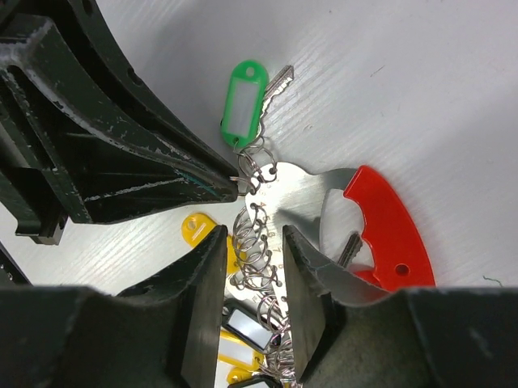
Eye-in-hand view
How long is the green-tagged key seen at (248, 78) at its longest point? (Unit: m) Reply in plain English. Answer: The object referred to as the green-tagged key seen at (248, 78) is roughly 0.049 m long.
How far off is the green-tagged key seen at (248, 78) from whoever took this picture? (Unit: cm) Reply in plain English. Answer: The range from the camera to the green-tagged key seen at (248, 78) is 17.8 cm.
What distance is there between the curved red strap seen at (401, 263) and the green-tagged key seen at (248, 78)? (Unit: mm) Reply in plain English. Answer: Measured in 3D, the distance from the curved red strap seen at (401, 263) to the green-tagged key seen at (248, 78) is 132 mm.
